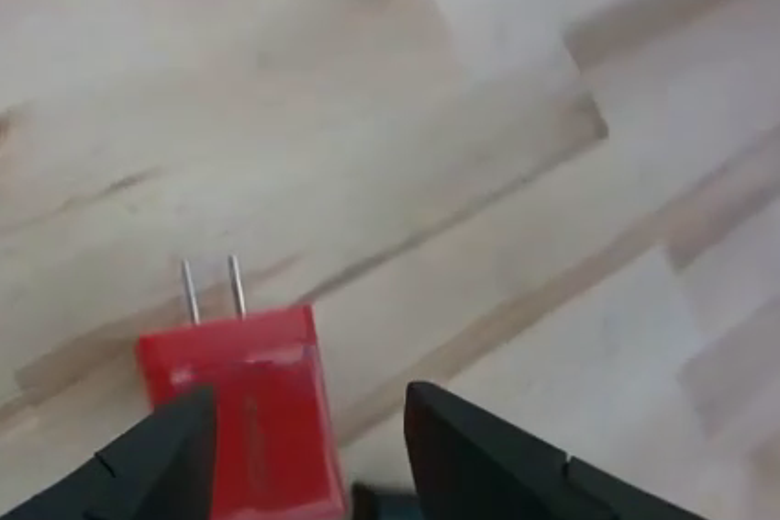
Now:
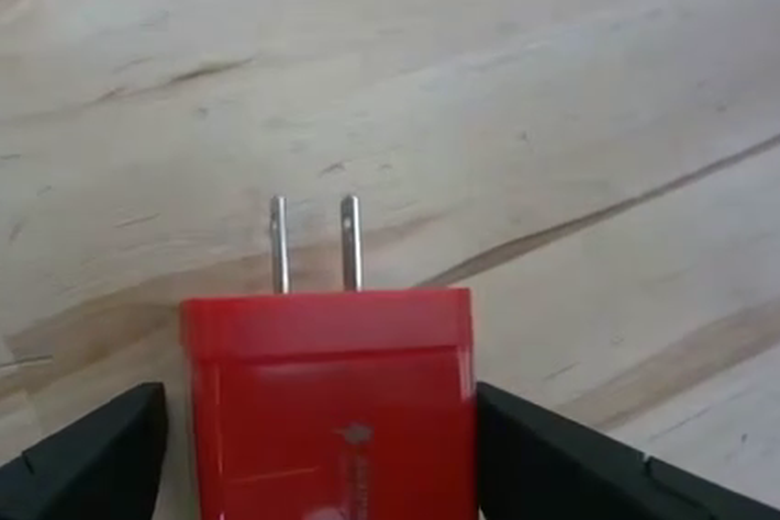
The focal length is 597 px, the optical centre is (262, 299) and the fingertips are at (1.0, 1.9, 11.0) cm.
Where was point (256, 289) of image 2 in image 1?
[181, 322]
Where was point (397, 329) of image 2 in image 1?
[263, 335]
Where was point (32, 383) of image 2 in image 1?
[34, 401]
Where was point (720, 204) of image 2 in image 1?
[493, 227]
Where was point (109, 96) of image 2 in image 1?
[68, 203]
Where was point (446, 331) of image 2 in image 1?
[300, 335]
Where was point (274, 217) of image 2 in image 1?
[184, 274]
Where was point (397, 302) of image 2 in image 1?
[268, 320]
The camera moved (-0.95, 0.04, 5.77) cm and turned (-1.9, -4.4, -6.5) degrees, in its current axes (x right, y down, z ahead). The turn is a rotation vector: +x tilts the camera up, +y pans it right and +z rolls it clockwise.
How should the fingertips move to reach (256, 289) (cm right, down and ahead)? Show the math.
Same point in image 1: (181, 322)
Lens distortion: small
With the camera's turn undone = (181, 322) rotated by (1.9, 4.4, 6.5) degrees = (226, 295)
Shift in x = 226 - 256 = -30 px
Pixels from centre = 226 - 262 = -36 px
Depth = (focal length * move right - pixels from centre * move ahead) / shift = (597 * (-0.95) - (-36) * 5.77) / (-30) = (-567.15 - (-207.72)) / (-30) = -359.43 / (-30) = 12.0 cm
Right of the camera = (x - centre x) * depth / focal length = (256 - 262) * 12.0 / 597 = -0.1 cm
Down from the camera = (y - centre y) * depth / focal length = (289 - 299) * 12.0 / 597 = -0.2 cm
From the fingertips = (right, down, depth) - fingertips = (-0.1, -0.2, 12.0) - (1.0, 1.9, 11.0) = (-1.1, -2.1, 1.0) cm
Is that point where the fingertips would close? no
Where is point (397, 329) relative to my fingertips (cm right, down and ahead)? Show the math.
Same point in image 1: (263, 335)
Lens distortion: small
With the camera's turn undone = (263, 335) rotated by (1.9, 4.4, 6.5) degrees = (306, 318)
Shift in x = 306 - 397 = -91 px
Pixels from centre = 306 - 262 = 44 px
Depth = (focal length * move right - pixels from centre * move ahead) / shift = (597 * (-0.95) - 44 * 5.77) / (-91) = (-567.15 - 253.88) / (-91) = -821.03 / (-91) = 9.0 cm
Right of the camera = (x - centre x) * depth / focal length = (397 - 262) * 9.0 / 597 = 2.0 cm
Down from the camera = (y - centre y) * depth / focal length = (329 - 299) * 9.0 / 597 = 0.5 cm
From the fingertips = (right, down, depth) - fingertips = (2.0, 0.5, 9.0) - (1.0, 1.9, 11.0) = (1.0, -1.4, -2.0) cm
Is that point where the fingertips would close? no
